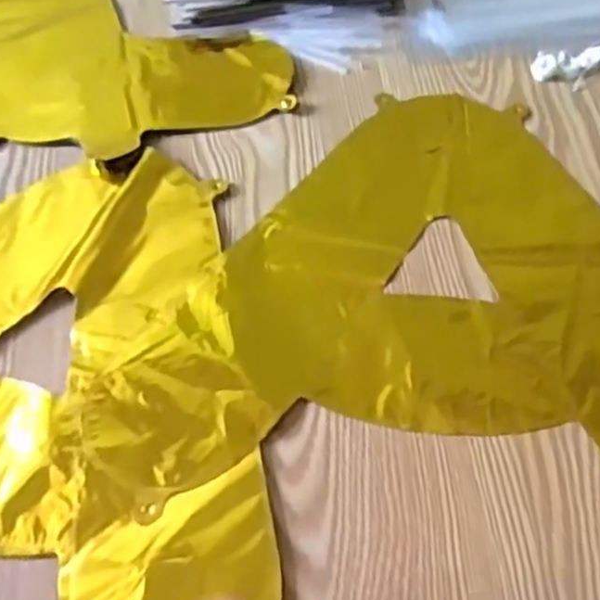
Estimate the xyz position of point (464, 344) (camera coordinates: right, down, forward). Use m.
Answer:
(0.102, 0.028, 0.434)

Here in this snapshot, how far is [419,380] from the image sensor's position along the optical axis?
42.3 centimetres

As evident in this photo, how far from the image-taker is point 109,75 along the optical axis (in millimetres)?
613

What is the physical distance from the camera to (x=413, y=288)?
0.462 meters

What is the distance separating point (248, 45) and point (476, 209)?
10.35 inches

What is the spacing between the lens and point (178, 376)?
43.9 centimetres

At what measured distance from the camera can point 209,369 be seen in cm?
44.2

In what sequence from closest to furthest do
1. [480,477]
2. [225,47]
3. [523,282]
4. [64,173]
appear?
[480,477]
[523,282]
[64,173]
[225,47]

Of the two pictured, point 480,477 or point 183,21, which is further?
point 183,21

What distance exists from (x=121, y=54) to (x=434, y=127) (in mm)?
283

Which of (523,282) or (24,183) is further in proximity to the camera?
(24,183)

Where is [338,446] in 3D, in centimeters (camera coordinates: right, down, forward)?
(2.3, 8.4, 40.8)

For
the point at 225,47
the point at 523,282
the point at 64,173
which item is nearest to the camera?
the point at 523,282

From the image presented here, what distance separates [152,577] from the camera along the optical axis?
37.3cm

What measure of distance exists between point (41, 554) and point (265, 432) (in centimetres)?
13.0

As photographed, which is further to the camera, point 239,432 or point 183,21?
point 183,21

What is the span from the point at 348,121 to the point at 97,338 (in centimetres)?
25.3

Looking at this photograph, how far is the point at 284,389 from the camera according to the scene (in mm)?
429

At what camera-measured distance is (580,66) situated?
1.837 feet

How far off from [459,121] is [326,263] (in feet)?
0.543

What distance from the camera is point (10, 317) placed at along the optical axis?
48.6 cm

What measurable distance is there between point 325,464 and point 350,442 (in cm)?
1.9

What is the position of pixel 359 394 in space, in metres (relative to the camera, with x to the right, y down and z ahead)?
(0.036, 0.056, 0.423)
